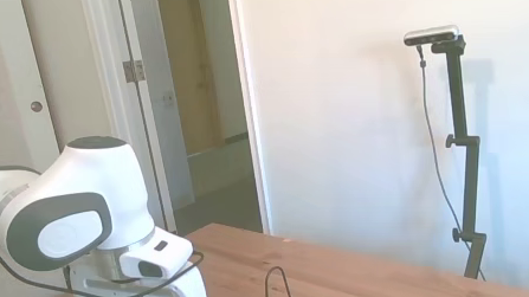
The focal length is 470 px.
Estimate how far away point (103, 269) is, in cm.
59.7
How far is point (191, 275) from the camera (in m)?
0.614
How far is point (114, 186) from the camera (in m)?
0.556
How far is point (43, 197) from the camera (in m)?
0.505
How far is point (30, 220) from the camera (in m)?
0.489
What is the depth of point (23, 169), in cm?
60.2
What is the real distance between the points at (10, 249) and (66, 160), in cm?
11.2
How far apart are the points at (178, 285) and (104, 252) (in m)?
0.100
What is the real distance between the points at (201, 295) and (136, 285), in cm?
8.9
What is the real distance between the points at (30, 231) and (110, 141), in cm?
13.6
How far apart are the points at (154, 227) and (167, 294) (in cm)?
8.9
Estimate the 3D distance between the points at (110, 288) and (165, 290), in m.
0.086
